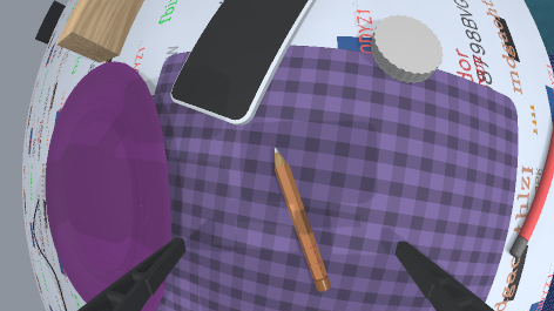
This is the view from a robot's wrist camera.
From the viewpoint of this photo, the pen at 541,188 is 4 inches away.
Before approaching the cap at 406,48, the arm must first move 3 inches right and 4 inches up.
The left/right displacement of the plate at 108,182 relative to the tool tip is 7 inches left.
